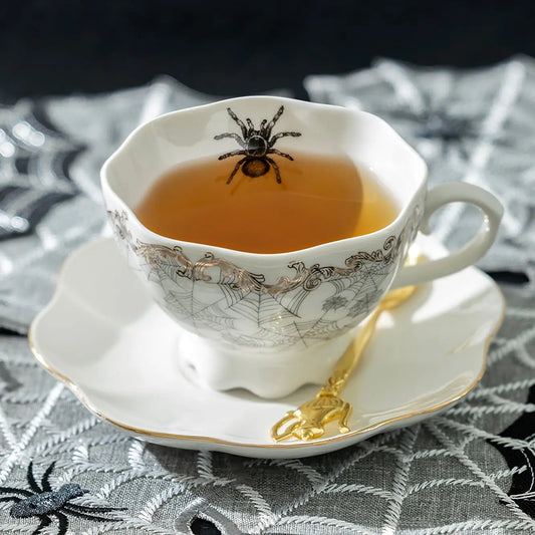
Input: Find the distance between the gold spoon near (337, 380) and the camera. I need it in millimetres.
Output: Around 434 mm.
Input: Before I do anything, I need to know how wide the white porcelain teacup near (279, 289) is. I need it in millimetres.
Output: Approximately 90 mm.
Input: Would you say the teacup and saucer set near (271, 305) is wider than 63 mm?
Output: yes
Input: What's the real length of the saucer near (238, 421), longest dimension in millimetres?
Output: That's around 146 mm.
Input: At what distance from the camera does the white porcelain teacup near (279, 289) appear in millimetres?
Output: Depth: 395 mm.
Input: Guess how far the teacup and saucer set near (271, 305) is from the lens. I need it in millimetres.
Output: Approximately 400 mm.
